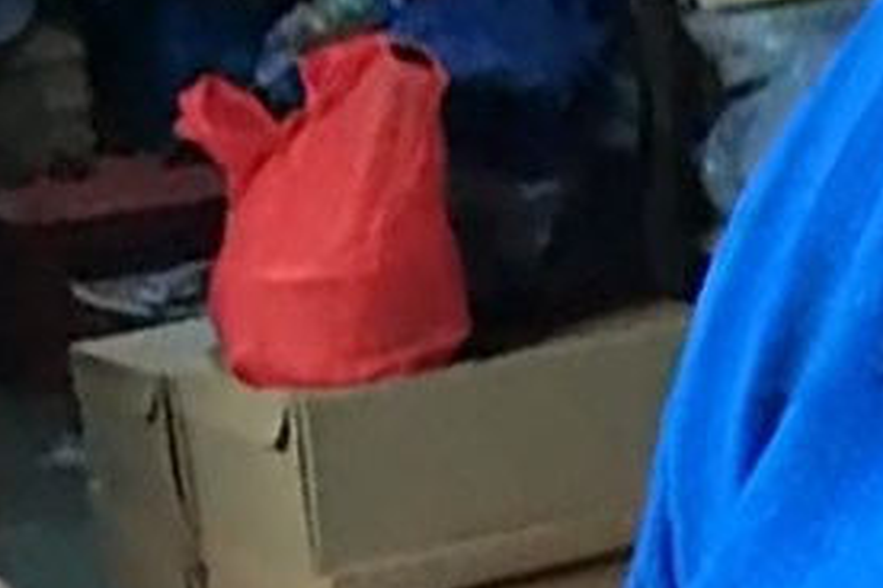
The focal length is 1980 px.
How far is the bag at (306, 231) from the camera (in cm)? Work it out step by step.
Edges: (329, 42), (326, 387)
Real span ≈ 19.4 cm
Span in pixels = √((329 - 326)² + (387 - 42)²) = 345 px
Distance = focal length × real span / span in pixels = 1980 × 19.4 / 345 = 111.3 cm
